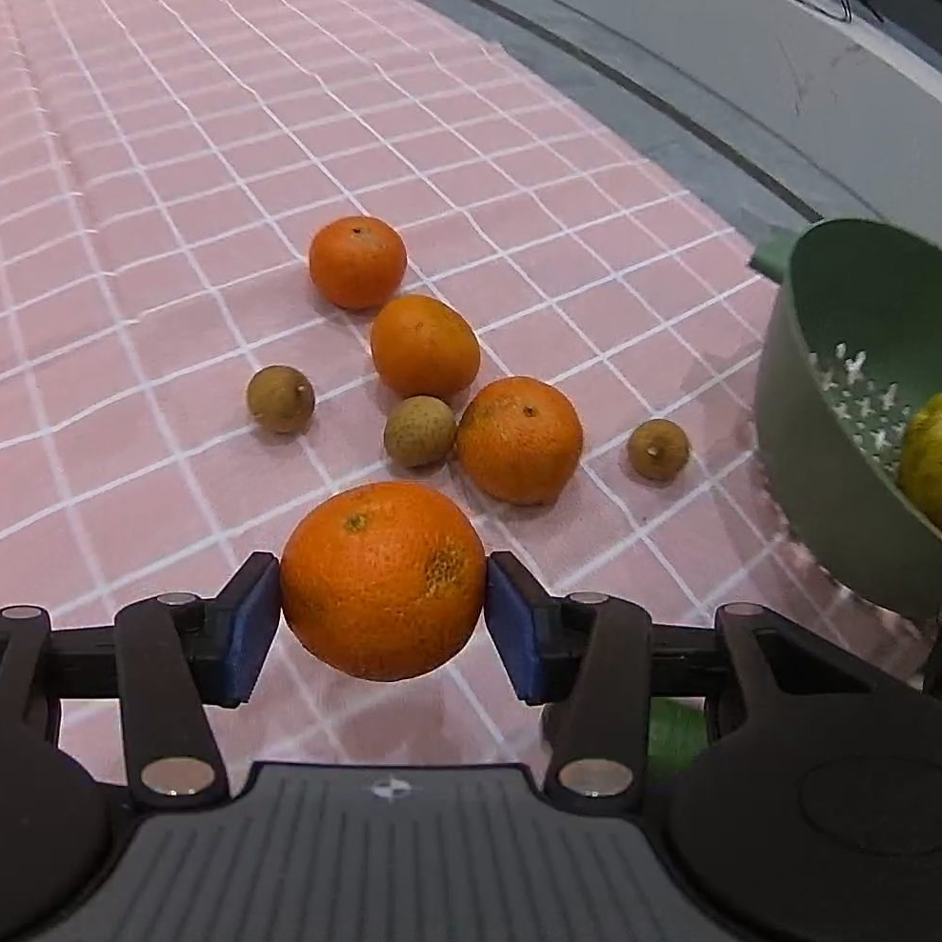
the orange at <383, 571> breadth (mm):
40
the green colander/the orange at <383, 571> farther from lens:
green colander
